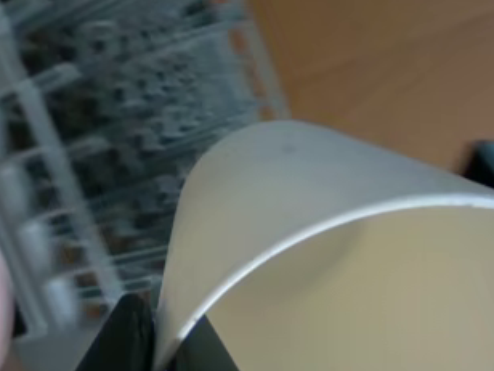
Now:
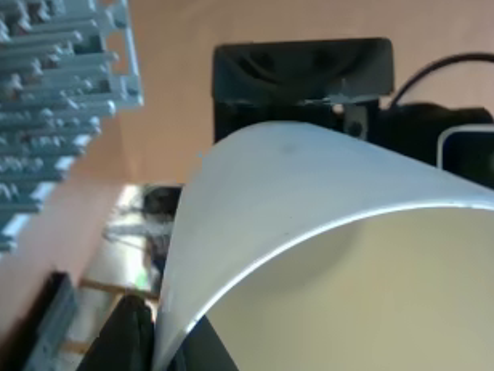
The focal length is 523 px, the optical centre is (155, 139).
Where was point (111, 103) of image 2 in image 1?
hidden
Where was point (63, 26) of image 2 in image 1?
hidden
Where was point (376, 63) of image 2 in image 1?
moved
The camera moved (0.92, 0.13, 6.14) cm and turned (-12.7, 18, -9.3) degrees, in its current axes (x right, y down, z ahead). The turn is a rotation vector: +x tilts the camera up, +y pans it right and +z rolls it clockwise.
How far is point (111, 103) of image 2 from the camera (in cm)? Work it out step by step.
In image 1: hidden, so can't triangulate
Depth by eye ≈ 64.4 cm
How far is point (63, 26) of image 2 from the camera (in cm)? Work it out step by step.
In image 1: hidden, so can't triangulate
Depth by eye ≈ 60.7 cm
